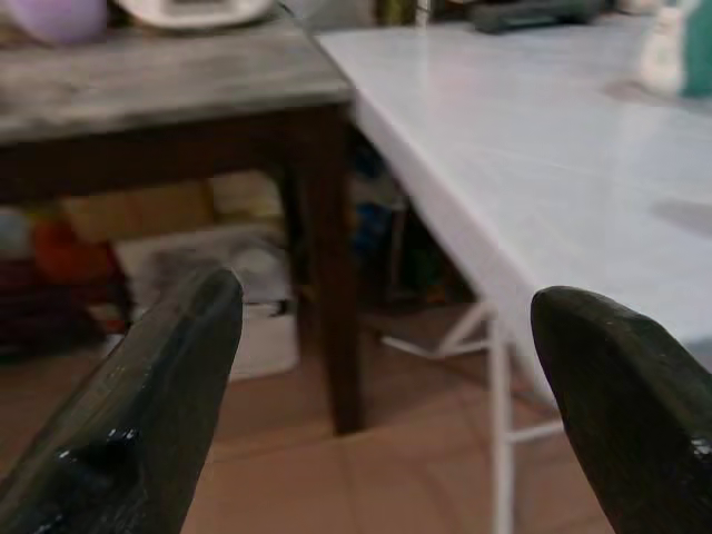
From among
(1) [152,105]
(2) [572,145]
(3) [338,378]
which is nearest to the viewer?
(2) [572,145]

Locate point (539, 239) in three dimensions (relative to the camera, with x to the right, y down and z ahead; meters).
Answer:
(0.090, -0.013, 0.231)

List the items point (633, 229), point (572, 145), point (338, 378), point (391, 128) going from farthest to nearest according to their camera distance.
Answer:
point (338, 378) > point (391, 128) > point (572, 145) > point (633, 229)

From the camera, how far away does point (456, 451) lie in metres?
0.898

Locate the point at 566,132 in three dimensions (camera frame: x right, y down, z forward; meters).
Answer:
(0.159, -0.103, 0.350)

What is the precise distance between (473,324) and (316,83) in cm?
45.9

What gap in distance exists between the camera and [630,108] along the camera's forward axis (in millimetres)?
390

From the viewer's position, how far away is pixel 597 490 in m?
0.079

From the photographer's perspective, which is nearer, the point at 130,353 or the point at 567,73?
the point at 130,353

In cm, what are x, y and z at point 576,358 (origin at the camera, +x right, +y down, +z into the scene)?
(4.0, 1.7, 8.4)

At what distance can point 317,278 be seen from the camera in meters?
0.688

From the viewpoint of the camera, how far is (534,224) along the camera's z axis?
0.241 m

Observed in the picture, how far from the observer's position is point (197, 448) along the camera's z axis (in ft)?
0.250

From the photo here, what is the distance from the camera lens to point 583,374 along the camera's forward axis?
8.2 cm

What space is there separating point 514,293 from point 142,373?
19.7 cm

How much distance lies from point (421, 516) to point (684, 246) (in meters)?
0.749

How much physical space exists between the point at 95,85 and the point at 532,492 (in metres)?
0.952

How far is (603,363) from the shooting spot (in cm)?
7.5

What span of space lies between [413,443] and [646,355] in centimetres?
91.7

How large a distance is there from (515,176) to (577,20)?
0.650 m

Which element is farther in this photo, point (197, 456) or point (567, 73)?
point (567, 73)

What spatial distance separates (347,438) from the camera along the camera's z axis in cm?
93.0

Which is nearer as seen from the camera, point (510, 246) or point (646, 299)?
point (646, 299)
